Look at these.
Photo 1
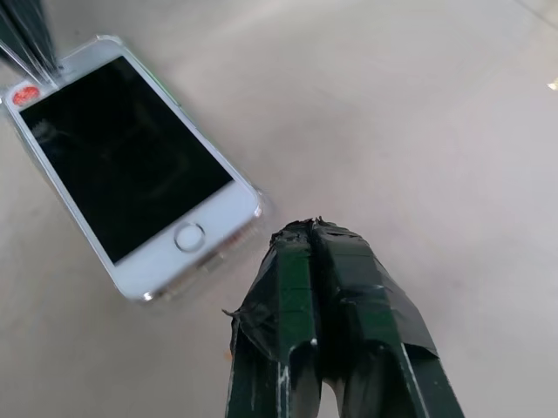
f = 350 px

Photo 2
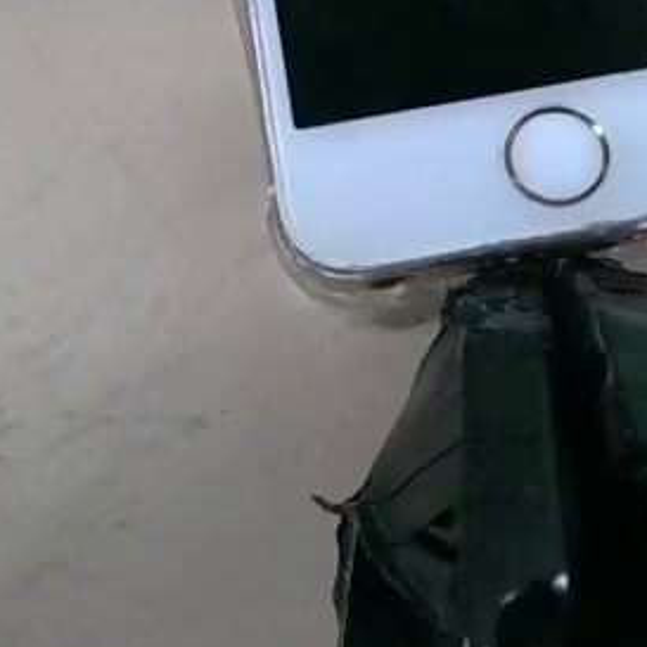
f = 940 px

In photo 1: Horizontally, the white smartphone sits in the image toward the left.
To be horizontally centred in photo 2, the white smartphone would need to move left.
